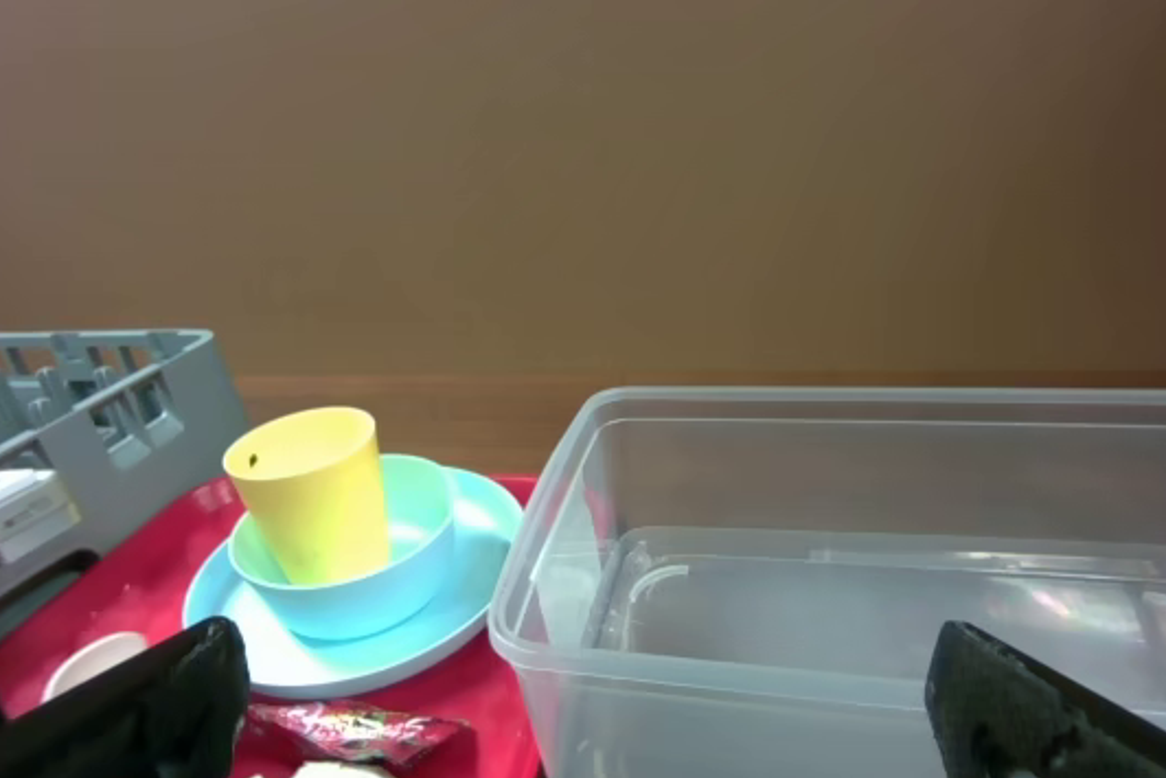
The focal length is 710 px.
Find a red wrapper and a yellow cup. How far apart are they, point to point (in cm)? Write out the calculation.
Red wrapper: pixel (343, 730), depth ≈ 28.9 cm
Yellow cup: pixel (303, 461), depth ≈ 35.9 cm
Difference in the image plane ≈ 11.2 cm
Depth difference = 35.9 - 28.9 = 7.0 cm
Distance = sqrt(difference in the image plane^2 + depth difference^2) = sqrt(11.2^2 + 7.0^2) = 13.2 cm
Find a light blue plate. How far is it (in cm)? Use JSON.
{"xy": [310, 669], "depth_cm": 32.9}
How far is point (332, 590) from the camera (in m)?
0.322
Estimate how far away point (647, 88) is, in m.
0.534
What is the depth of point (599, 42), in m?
0.526
